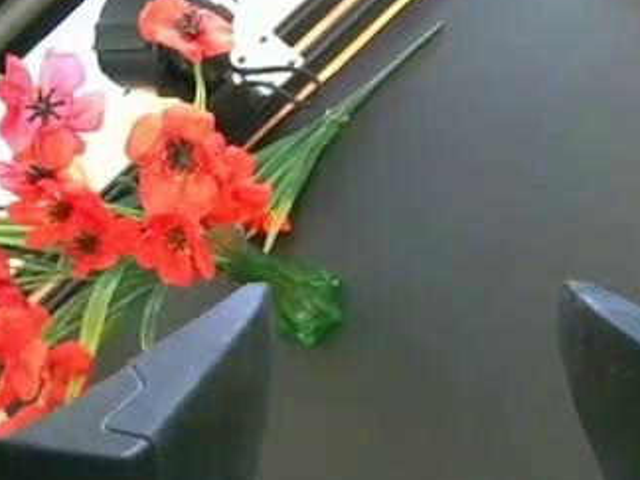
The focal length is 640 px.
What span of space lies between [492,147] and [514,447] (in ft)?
0.76

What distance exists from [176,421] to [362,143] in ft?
1.69

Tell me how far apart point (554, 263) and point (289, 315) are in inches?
7.94

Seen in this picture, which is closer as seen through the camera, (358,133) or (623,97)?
(623,97)

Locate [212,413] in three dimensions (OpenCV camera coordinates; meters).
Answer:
(-0.012, 0.019, 0.074)

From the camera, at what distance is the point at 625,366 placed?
82 mm

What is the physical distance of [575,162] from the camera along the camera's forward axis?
47.1 centimetres

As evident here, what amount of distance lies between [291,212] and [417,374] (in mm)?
188

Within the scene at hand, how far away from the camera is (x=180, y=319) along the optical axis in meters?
0.58

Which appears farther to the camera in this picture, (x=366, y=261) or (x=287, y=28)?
(x=287, y=28)

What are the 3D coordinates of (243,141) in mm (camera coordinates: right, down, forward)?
(-73, -97, 628)

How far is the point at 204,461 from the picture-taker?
72 mm

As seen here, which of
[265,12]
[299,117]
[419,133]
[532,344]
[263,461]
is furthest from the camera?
[265,12]

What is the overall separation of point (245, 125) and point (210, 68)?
8.1 centimetres

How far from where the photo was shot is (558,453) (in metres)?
0.40

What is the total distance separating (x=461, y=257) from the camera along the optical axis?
482mm

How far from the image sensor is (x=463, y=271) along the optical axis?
47.8 centimetres

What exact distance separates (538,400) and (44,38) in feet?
2.42

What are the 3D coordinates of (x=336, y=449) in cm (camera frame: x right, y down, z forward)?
(1.3, 14.9, 46.8)

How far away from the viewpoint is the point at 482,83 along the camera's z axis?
0.54 meters

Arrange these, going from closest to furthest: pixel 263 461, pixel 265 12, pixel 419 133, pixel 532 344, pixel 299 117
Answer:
1. pixel 532 344
2. pixel 263 461
3. pixel 419 133
4. pixel 299 117
5. pixel 265 12

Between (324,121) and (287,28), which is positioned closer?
(324,121)

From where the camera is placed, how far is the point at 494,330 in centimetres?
45.0
